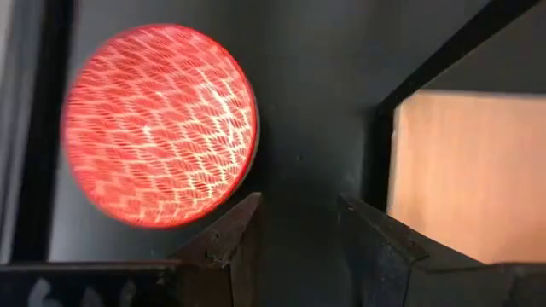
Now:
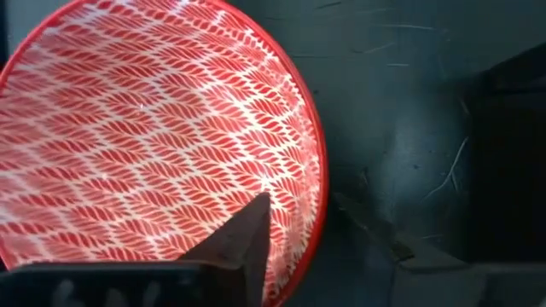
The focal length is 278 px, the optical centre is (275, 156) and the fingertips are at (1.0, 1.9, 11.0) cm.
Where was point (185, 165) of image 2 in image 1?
[180, 133]
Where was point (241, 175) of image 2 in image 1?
[215, 144]
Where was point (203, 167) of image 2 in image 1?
[191, 136]
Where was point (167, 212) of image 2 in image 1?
[164, 162]
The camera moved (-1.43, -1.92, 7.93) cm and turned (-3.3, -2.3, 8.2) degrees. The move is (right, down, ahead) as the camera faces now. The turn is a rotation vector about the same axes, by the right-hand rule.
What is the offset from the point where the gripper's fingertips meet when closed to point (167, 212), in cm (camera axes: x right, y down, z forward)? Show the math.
Match in image 1: (164, 162)
Lens distortion: small
With the camera's turn undone = (164, 162) rotated by (3.3, 2.3, -8.2) degrees = (178, 161)
Parallax in y = 161 - 212 = -51 px
Pixels from centre = 161 - 156 = 5 px
Depth = (focal length * move down - pixels from centre * move ahead) / parallax = (278 * (-1.92) - 5 * 7.93) / (-51) = (-533.76 - 39.65) / (-51) = -573.41 / (-51) = 11.2 cm
Right of the camera = (x - centre x) * depth / focal length = (167 - 275) * 11.2 / 278 = -4.4 cm
Down from the camera = (y - centre y) * depth / focal length = (212 - 156) * 11.2 / 278 = 2.3 cm
From the fingertips = (right, down, depth) - fingertips = (-4.4, 2.3, 11.2) - (1.0, 1.9, 11.0) = (-5.4, 0.4, 0.2) cm
Between the fingers? no
